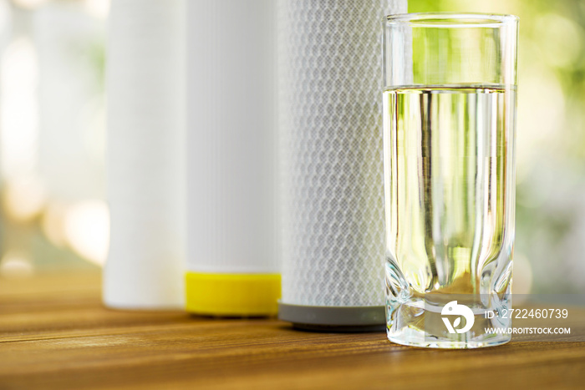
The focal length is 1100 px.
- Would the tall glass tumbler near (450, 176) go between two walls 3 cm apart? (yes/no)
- No.
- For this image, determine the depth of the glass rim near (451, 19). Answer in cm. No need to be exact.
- Approximately 51 cm.
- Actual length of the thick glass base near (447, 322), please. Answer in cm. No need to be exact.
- Approximately 6 cm.
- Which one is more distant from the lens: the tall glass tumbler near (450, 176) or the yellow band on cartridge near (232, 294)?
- The yellow band on cartridge.
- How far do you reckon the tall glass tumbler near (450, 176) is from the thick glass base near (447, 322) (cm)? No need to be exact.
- Approximately 7 cm.
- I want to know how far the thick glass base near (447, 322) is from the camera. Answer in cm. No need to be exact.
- Approximately 51 cm.
